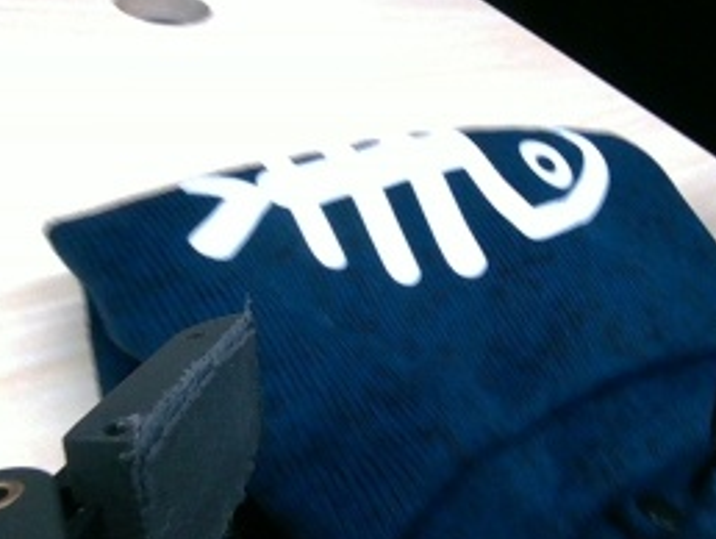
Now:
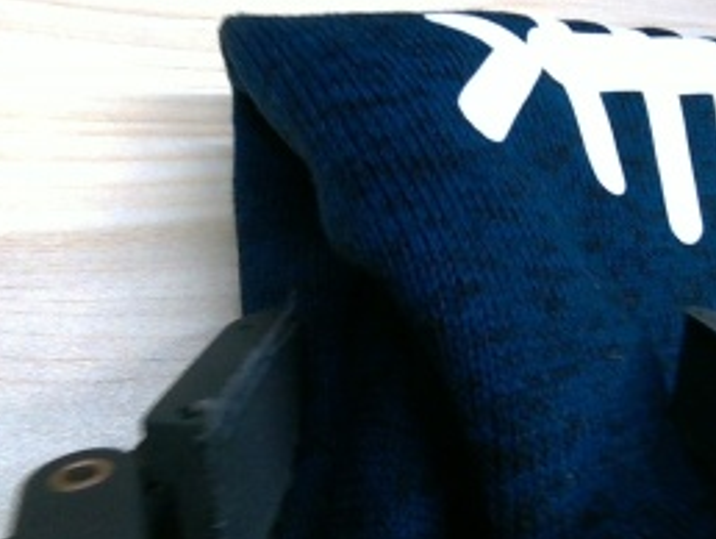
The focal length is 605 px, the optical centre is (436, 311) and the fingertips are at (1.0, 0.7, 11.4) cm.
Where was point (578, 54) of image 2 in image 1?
[299, 182]
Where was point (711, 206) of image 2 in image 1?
[423, 254]
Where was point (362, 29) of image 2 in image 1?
[131, 209]
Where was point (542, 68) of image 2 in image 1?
[270, 200]
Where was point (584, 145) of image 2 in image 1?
[306, 243]
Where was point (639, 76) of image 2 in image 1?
[348, 184]
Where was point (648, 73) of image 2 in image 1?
[354, 179]
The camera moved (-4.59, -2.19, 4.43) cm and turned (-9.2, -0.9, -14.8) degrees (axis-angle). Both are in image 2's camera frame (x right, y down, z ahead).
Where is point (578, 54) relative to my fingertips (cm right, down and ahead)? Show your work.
Same point in image 1: (299, 182)
Lens distortion: small
Without the rotation = (299, 182) rotated by (9.2, 0.9, 14.8) degrees = (354, 46)
Parallax in x = 354 − 578 = -224 px
Pixels from centre = 354 − 436 = -82 px
Depth = (focal length × move right − pixels from centre × move ahead) / parallax = (605 × (-4.59) − (-82) × 4.43) / (-224) = (-2776.95 − (-363.26)) / (-224) = -2413.69 / (-224) = 10.8 cm
Right of the camera = (x − centre x) × depth / focal length = (578 − 436) × 10.8 / 605 = 2.5 cm
Down from the camera = (y − centre y) × depth / focal length = (54 − 311) × 10.8 / 605 = -4.6 cm
Offset = (right, down, depth) − fingertips = (2.5, -4.6, 10.8) − (1.0, 0.7, 11.4) = (1.5, -5.3, -0.6) cm
Between the fingers? no
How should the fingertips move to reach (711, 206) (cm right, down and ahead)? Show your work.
Same point in image 1: (423, 254)
Lens distortion: small
Without the rotation = (423, 254) rotated by (9.2, 0.9, 14.8) degrees = (460, 154)
Parallax in x = 460 − 711 = -251 px
Pixels from centre = 460 − 436 = 24 px
Depth = (focal length × move right − pixels from centre × move ahead) / parallax = (605 × (-4.59) − 24 × 4.43) / (-251) = (-2776.95 − 106.32) / (-251) = -2883.27 / (-251) = 11.5 cm
Right of the camera = (x − centre x) × depth / focal length = (711 − 436) × 11.5 / 605 = 5.2 cm
Down from the camera = (y − centre y) × depth / focal length = (206 − 311) × 11.5 / 605 = -2.0 cm
Offset = (right, down, depth) − fingertips = (5.2, -2.0, 11.5) − (1.0, 0.7, 11.4) = (4.2, -2.7, 0.1) cm
Between the fingers? no
